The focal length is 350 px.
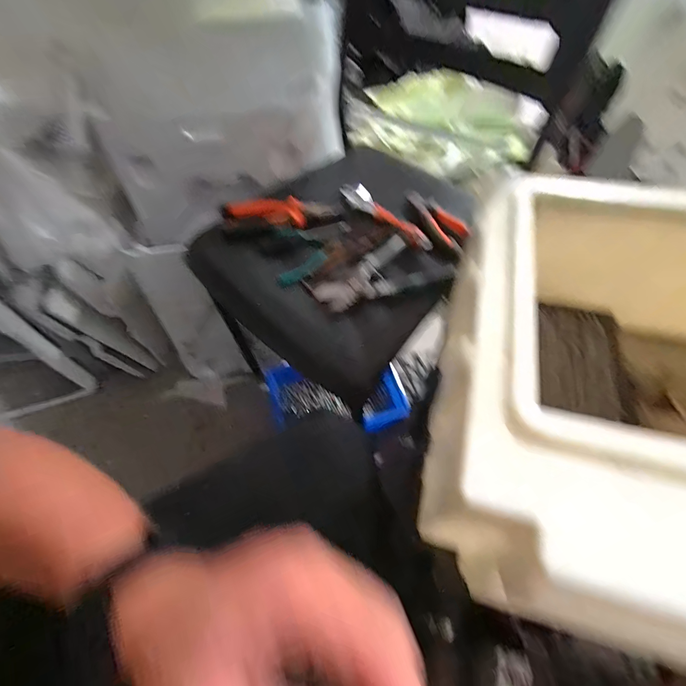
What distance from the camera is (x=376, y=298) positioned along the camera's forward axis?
1.581 feet

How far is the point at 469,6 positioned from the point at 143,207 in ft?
6.234

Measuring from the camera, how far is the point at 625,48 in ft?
3.089

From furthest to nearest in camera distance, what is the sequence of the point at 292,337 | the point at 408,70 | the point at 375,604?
the point at 408,70
the point at 292,337
the point at 375,604

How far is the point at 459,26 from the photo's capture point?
5.527 feet

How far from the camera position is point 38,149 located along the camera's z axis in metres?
0.610

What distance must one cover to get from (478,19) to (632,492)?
2.288m

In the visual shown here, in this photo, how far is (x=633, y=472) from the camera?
0.690ft

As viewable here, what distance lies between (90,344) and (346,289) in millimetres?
679

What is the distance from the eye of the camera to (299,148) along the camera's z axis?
25.90 inches

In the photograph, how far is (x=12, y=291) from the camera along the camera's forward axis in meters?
0.664

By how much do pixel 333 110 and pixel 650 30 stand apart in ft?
3.053

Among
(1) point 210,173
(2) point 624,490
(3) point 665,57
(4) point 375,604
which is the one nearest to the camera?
(4) point 375,604

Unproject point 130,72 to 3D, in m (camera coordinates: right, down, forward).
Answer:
(-0.378, -0.481, 0.628)

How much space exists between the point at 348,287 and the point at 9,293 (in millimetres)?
658

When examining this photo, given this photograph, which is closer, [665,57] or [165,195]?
[165,195]

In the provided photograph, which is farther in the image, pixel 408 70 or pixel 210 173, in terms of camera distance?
pixel 408 70

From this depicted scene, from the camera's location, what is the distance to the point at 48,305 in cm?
71.8

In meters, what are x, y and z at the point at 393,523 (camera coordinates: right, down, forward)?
(0.094, 0.337, 0.660)

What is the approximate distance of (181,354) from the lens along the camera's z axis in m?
0.892

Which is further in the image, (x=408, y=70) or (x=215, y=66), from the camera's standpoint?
(x=408, y=70)

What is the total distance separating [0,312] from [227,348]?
432 mm

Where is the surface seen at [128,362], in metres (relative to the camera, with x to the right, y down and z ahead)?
(-0.533, 0.049, 0.877)
